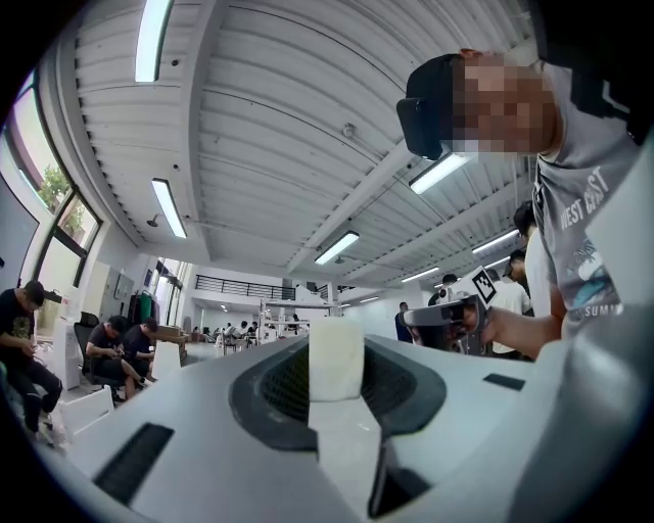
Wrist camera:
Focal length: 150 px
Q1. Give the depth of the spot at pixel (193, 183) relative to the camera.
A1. 1.36 meters

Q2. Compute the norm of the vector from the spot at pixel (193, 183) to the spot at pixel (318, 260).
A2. 2.32 meters

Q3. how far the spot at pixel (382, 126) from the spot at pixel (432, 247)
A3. 3.21 meters

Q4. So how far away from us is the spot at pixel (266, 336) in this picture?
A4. 3.02 meters

